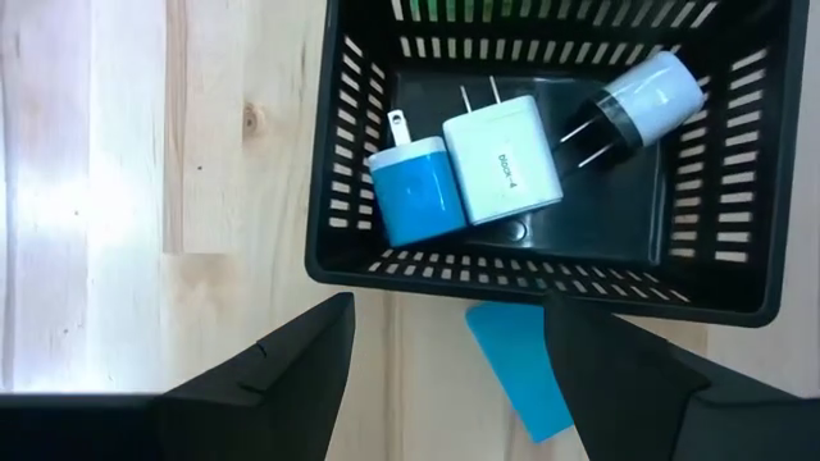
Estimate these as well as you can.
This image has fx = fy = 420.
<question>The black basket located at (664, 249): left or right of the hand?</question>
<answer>right</answer>
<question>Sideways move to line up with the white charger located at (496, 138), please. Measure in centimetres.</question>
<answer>right 2.2</answer>
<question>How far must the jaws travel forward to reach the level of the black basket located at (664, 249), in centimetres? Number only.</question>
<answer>6.7</answer>
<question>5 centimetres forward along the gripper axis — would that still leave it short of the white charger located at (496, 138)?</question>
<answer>Yes.</answer>
